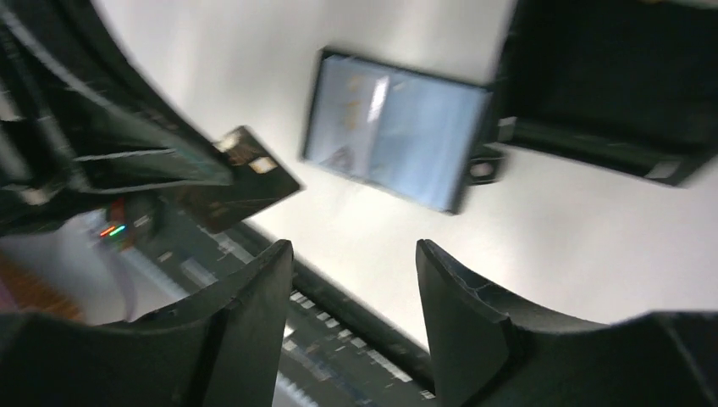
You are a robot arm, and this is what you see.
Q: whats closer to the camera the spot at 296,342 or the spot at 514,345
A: spot at 514,345
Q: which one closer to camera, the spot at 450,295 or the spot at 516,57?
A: spot at 450,295
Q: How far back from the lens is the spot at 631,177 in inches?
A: 9.7
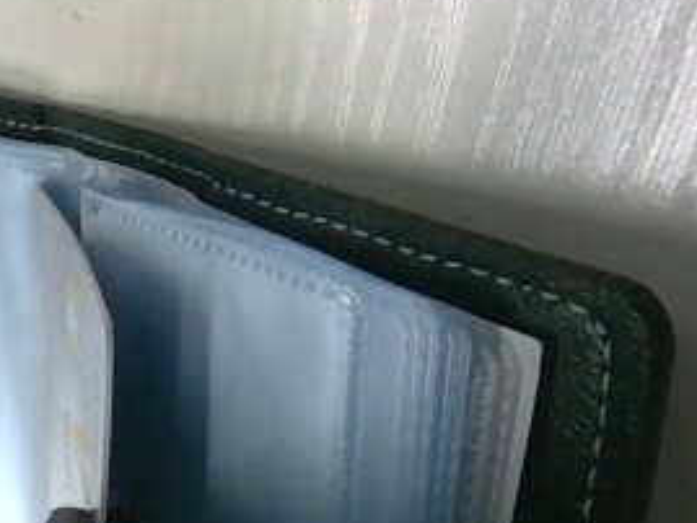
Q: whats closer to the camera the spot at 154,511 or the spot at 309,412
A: spot at 309,412
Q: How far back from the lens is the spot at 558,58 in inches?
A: 4.3
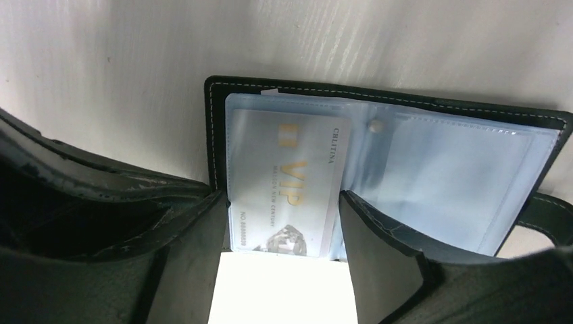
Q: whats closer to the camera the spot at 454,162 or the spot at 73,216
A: spot at 73,216
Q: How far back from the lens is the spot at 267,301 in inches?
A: 8.0
